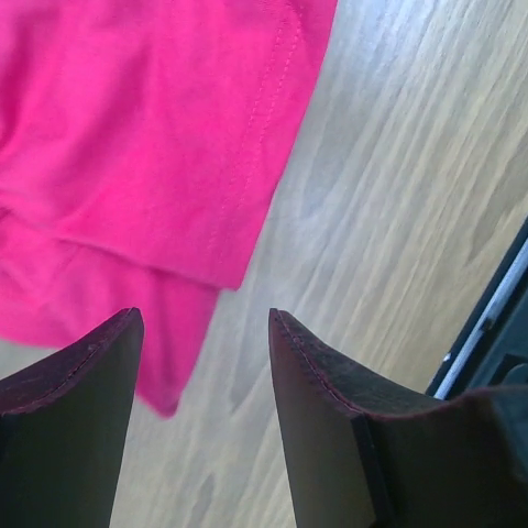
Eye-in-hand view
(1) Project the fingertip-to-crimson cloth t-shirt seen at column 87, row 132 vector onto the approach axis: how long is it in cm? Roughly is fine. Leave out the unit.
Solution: 9
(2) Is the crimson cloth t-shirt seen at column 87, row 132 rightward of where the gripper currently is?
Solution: no
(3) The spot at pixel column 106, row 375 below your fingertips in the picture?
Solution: yes
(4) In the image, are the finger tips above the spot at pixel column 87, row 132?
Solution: no
